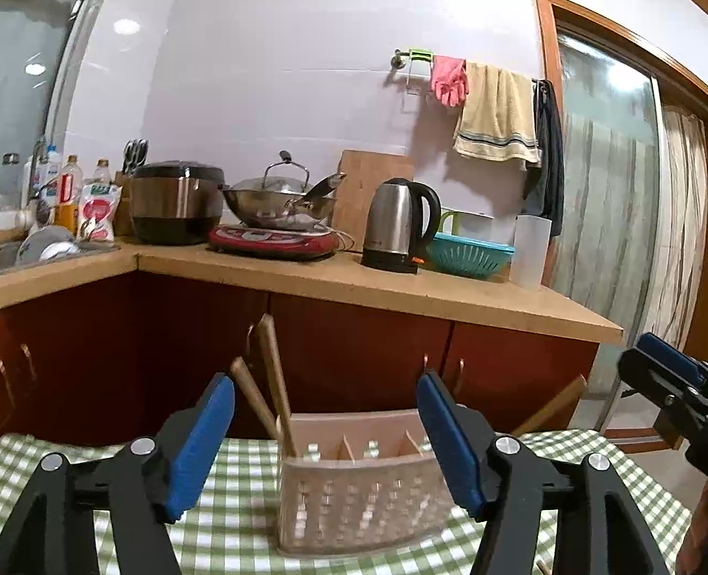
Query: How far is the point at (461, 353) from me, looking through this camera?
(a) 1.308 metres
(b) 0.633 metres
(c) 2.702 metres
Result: (b) 0.633 metres
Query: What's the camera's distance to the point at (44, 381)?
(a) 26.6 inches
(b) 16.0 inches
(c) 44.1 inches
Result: (b) 16.0 inches
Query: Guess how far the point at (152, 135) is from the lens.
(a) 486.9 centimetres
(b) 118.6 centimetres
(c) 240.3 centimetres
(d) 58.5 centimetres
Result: (b) 118.6 centimetres
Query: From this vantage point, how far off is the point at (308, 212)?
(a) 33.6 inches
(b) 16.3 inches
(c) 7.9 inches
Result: (a) 33.6 inches
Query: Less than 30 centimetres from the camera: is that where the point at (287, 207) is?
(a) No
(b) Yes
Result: (a) No
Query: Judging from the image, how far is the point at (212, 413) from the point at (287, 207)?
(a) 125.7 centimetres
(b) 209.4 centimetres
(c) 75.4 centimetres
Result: (c) 75.4 centimetres
